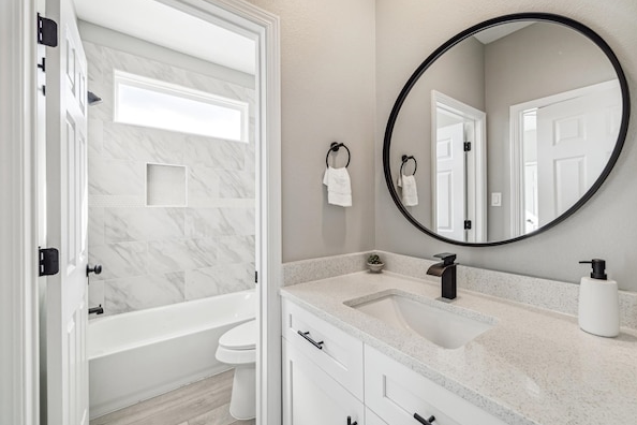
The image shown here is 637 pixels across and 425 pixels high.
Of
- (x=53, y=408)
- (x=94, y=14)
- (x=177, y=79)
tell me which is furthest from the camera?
(x=177, y=79)

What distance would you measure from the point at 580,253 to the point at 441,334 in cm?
56

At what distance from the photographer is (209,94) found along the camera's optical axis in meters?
2.78

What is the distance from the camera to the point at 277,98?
1.30m

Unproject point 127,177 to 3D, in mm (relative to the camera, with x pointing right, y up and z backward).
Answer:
(-1581, 290, -2376)

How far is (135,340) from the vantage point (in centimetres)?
233

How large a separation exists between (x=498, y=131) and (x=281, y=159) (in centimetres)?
93

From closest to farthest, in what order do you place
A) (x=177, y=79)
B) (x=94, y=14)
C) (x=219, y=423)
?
(x=219, y=423), (x=94, y=14), (x=177, y=79)

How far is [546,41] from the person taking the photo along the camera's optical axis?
99 cm

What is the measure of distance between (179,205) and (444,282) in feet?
7.77

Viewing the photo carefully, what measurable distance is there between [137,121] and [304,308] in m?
2.34

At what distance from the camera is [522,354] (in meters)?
0.71

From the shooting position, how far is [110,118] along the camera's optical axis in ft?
7.57

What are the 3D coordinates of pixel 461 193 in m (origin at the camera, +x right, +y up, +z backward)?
(0.65, 0.09, -1.27)

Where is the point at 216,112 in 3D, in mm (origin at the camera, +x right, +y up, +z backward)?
(-1045, 1028, -2899)

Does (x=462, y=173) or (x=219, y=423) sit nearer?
(x=462, y=173)

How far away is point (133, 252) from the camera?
2406mm

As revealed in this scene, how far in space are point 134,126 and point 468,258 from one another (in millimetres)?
2656

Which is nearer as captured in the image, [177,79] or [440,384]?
[440,384]

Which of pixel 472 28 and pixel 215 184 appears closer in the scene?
pixel 472 28

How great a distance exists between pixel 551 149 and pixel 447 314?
0.71m

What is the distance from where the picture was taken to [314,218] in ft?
4.78

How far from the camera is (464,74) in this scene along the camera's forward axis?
124cm
